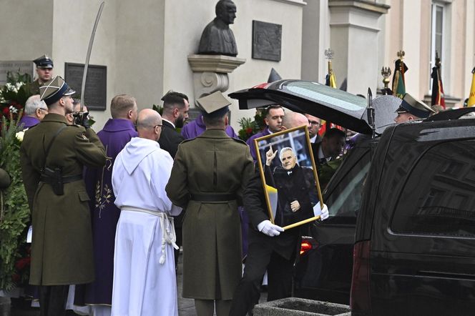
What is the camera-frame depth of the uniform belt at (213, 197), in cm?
752.0
